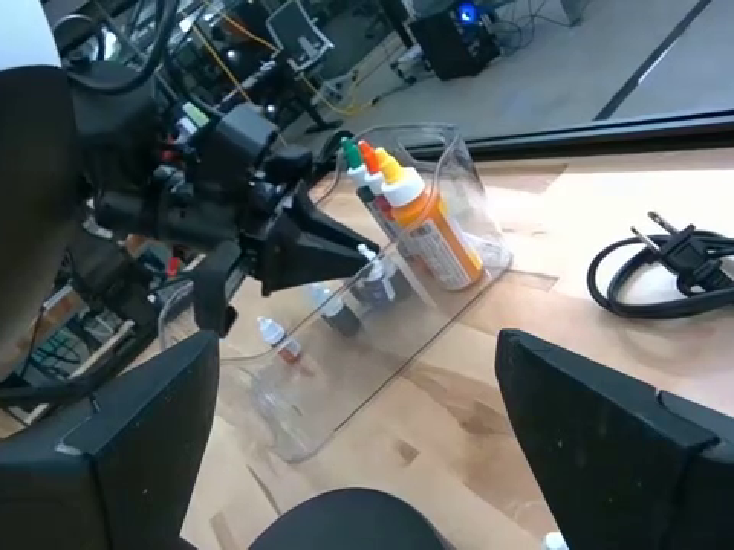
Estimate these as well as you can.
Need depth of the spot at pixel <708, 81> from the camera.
~190.6 centimeters
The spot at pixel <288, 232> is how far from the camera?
~33.6 centimeters
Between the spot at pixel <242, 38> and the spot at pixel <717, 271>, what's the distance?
~487.2 centimeters
